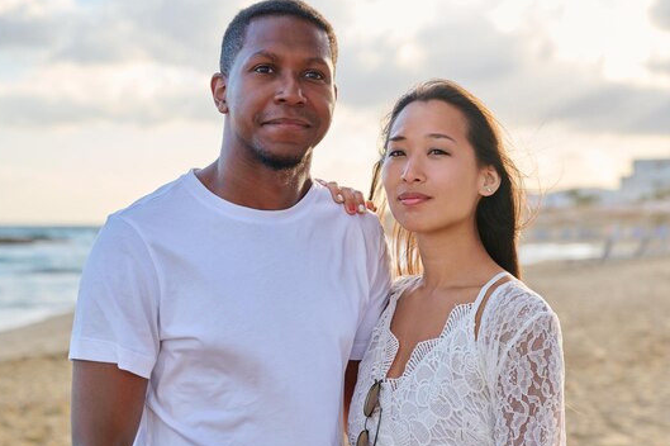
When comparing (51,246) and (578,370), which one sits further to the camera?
(51,246)

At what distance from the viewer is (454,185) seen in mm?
2588

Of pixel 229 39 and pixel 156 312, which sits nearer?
pixel 156 312

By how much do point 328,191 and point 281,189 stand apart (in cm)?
29

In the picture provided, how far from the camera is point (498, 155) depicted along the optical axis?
2.68 meters

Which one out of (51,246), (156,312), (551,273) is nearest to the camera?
(156,312)

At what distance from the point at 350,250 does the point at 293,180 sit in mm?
302

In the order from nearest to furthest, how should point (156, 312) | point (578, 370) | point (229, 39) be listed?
point (156, 312) < point (229, 39) < point (578, 370)

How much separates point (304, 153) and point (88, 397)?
955 millimetres

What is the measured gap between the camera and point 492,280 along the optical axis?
2471 millimetres

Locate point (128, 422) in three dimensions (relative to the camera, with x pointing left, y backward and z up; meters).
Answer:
(0.55, -2.22, -0.53)

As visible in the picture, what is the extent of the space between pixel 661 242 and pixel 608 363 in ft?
79.3

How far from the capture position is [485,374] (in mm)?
2254

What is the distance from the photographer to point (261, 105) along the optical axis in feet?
8.22

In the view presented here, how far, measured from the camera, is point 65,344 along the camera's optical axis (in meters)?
12.7

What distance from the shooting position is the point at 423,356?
2422 millimetres

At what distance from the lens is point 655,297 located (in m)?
16.1

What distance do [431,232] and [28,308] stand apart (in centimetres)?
1811

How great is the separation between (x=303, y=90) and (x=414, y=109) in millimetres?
403

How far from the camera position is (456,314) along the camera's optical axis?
2436mm

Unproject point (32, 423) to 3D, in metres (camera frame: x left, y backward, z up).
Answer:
(2.76, -7.56, -1.83)

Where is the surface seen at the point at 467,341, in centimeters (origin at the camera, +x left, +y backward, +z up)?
(-38, -232, -33)

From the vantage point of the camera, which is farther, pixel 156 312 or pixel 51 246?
pixel 51 246
